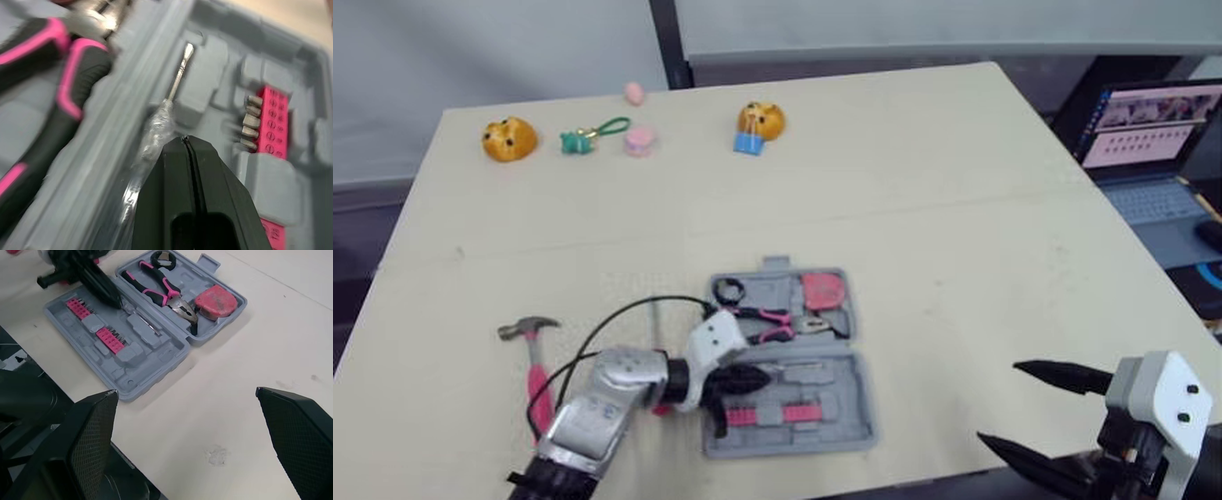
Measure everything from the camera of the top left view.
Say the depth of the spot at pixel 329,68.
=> about 6.4 in
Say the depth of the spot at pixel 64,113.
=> about 4.0 in
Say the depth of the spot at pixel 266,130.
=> about 4.9 in
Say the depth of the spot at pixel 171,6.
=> about 6.1 in
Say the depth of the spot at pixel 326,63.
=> about 6.6 in
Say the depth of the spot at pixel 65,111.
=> about 4.0 in
